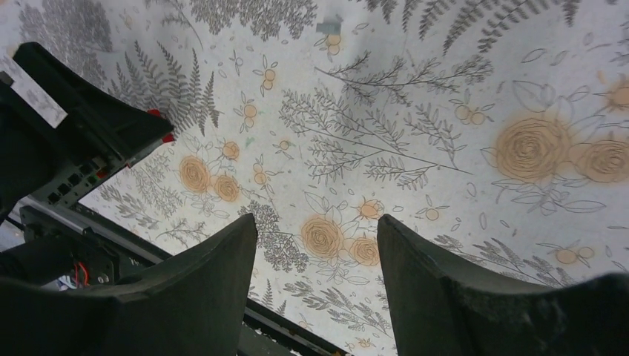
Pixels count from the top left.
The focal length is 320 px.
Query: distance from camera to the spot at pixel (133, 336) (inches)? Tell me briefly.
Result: Around 2.1 in.
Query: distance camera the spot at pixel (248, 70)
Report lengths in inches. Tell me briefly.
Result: 10.6 in or so.
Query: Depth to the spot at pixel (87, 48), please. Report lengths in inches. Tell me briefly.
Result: Roughly 13.3 in from the viewpoint.
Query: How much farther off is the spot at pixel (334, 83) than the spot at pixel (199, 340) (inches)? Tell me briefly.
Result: Approximately 6.5 in.
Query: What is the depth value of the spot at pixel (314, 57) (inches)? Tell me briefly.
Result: The spot at pixel (314, 57) sits about 9.6 in away.
